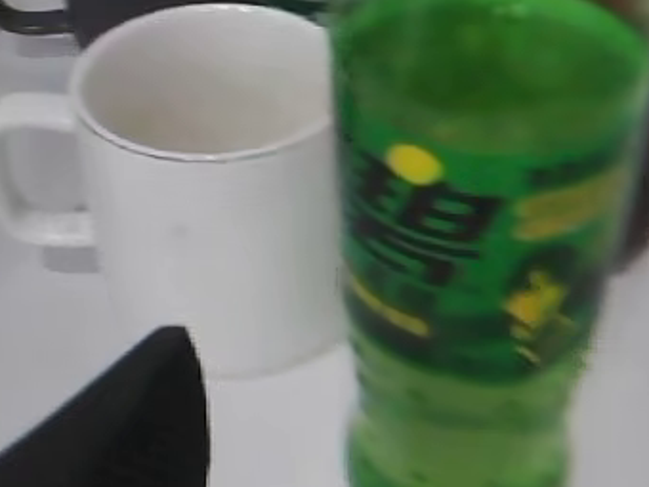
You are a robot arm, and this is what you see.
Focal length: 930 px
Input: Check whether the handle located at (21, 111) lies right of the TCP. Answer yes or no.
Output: no
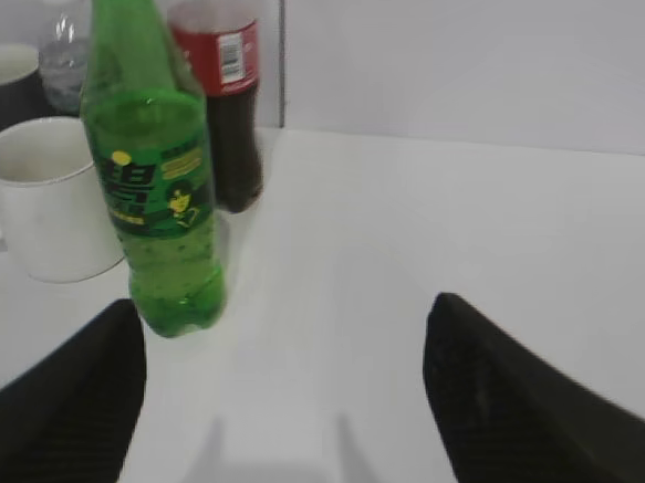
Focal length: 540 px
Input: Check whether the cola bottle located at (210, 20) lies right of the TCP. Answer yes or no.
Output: no
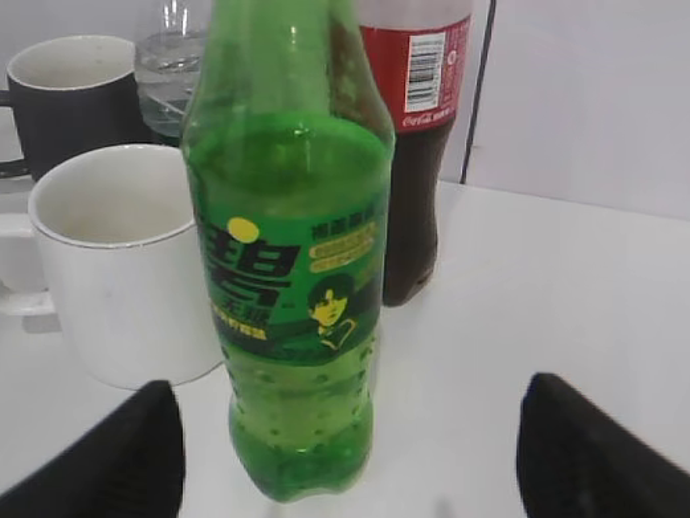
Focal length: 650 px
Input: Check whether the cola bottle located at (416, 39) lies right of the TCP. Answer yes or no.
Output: yes
